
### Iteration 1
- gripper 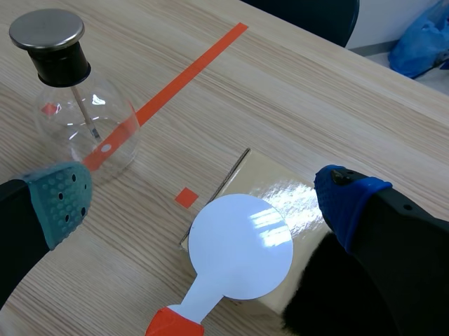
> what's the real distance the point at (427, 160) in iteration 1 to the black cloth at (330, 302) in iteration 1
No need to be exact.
around 307 millimeters

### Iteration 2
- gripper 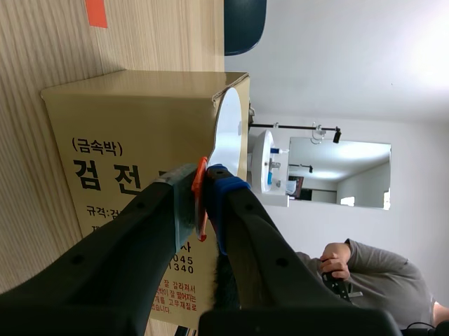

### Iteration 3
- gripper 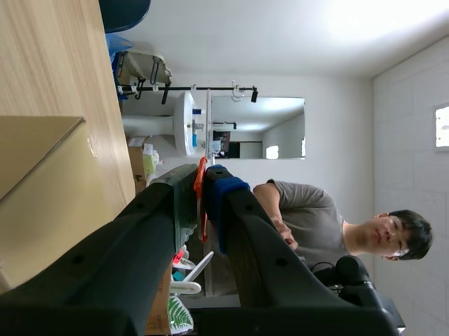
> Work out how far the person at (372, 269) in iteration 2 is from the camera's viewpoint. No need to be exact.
around 916 millimeters

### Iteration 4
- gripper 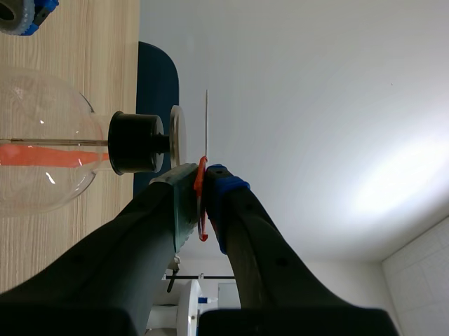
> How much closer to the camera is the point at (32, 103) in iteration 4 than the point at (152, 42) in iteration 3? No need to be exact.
1826 millimeters
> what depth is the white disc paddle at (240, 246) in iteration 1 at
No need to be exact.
around 181 millimeters
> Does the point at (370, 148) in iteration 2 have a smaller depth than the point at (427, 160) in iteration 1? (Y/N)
N
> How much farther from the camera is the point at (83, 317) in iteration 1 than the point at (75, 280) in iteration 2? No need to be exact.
184 millimeters
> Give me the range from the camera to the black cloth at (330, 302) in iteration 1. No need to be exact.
around 164 millimeters
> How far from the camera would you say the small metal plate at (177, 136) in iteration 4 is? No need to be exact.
around 157 millimeters
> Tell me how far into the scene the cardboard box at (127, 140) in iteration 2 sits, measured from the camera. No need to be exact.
around 148 millimeters
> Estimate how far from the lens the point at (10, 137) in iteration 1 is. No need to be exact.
around 324 millimeters
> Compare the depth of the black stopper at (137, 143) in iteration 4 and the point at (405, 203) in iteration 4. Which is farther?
the point at (405, 203) in iteration 4
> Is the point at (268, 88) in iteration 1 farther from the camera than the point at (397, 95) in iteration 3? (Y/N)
N
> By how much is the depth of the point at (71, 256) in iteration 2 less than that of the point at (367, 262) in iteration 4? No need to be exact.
2623 millimeters
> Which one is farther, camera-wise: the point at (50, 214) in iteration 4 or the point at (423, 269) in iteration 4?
the point at (423, 269) in iteration 4
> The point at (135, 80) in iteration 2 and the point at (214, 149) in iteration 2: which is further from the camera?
the point at (135, 80) in iteration 2
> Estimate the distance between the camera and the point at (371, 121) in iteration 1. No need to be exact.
around 396 millimeters
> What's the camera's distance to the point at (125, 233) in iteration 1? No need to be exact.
around 281 millimeters
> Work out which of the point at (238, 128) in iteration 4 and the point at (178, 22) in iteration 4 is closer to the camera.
the point at (178, 22) in iteration 4
